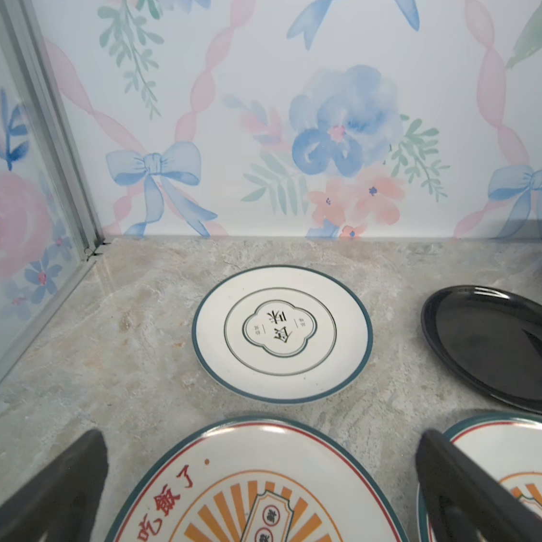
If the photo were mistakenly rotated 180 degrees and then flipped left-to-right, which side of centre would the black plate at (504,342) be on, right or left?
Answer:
right
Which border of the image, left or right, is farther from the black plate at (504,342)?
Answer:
left
